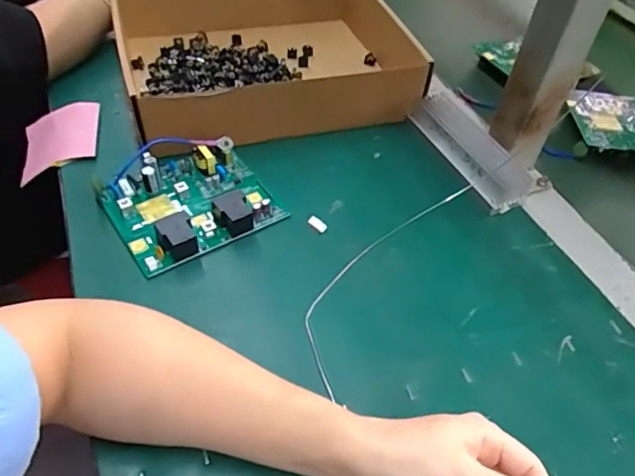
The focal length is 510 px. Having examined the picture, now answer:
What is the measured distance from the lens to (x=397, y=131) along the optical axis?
546mm

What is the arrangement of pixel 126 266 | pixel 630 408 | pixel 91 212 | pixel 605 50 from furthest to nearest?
pixel 605 50 > pixel 91 212 > pixel 126 266 > pixel 630 408

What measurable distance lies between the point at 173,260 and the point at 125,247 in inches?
1.77

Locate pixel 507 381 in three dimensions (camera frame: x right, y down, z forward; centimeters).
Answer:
(13.6, 10.2, 35.7)

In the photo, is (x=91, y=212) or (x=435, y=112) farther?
(x=435, y=112)

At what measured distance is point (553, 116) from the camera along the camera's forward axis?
0.47 m

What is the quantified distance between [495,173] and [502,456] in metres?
0.27

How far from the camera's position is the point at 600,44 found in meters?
0.79

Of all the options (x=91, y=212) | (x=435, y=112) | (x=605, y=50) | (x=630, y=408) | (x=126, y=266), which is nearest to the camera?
(x=630, y=408)

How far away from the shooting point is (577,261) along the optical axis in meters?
0.44

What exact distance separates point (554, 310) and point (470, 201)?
122 mm

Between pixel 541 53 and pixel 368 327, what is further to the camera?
pixel 541 53

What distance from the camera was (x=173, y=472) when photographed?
0.31 m

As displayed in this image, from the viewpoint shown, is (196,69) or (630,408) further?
(196,69)

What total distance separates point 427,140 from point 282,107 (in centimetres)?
15.0

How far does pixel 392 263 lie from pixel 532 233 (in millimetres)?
139

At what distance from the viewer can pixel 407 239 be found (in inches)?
17.54

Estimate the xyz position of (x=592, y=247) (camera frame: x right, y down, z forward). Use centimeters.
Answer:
(24.8, 0.9, 45.0)

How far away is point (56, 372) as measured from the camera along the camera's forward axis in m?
0.29

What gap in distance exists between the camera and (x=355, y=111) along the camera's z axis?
0.53m

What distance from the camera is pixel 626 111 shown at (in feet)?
1.89

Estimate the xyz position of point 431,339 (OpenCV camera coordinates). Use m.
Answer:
(0.086, 0.076, 0.379)

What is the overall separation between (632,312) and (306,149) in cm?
32.7
